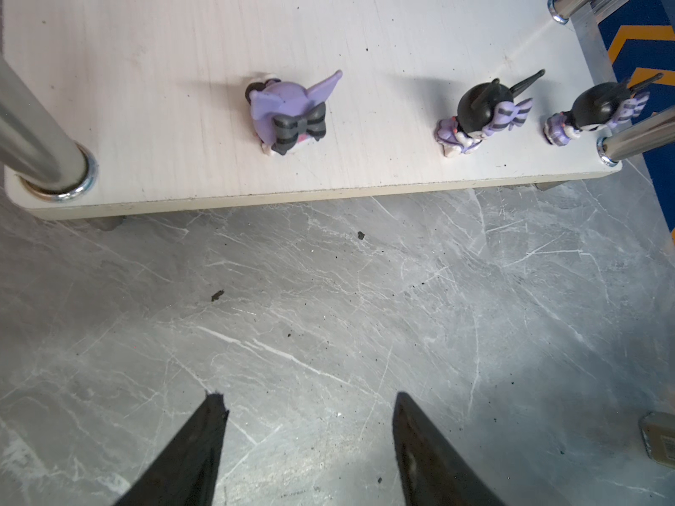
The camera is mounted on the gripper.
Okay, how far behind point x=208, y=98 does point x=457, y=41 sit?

100mm.

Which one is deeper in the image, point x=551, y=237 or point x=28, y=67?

Point x=551, y=237.

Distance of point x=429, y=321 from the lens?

275mm.

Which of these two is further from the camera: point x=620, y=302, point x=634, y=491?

Point x=620, y=302.

